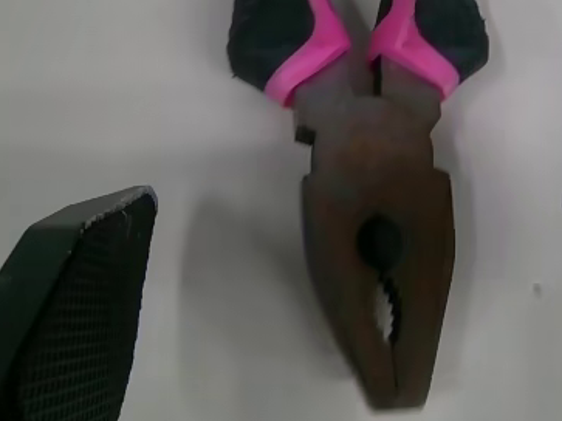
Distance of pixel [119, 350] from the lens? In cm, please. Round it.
9 centimetres
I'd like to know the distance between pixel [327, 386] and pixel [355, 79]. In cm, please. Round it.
5 centimetres
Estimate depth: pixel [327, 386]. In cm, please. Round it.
11 centimetres
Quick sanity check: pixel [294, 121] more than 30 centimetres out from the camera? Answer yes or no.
No
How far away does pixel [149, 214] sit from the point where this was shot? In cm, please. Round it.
10 centimetres
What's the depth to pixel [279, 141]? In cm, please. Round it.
12 centimetres
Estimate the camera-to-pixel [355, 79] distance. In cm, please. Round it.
11 centimetres
